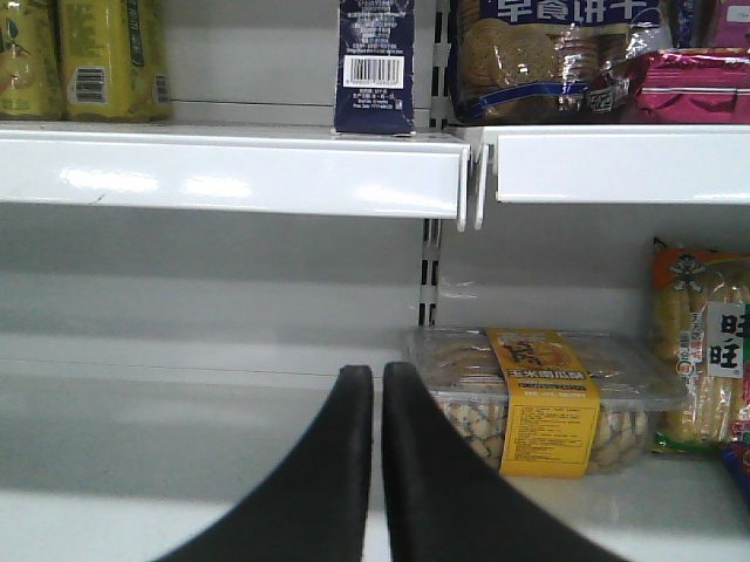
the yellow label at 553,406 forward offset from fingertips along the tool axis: 299 mm
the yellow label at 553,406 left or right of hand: Right
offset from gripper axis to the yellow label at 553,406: Right: 150 mm / down: 210 mm
